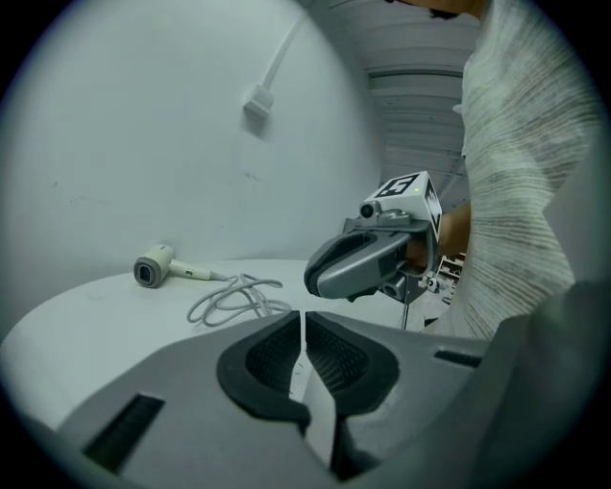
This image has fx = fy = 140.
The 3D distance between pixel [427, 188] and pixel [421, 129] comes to 286.9 centimetres.
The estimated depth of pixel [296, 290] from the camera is 40.9 centimetres.
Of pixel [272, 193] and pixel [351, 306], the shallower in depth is pixel [351, 306].
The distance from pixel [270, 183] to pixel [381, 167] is 217.1 centimetres.
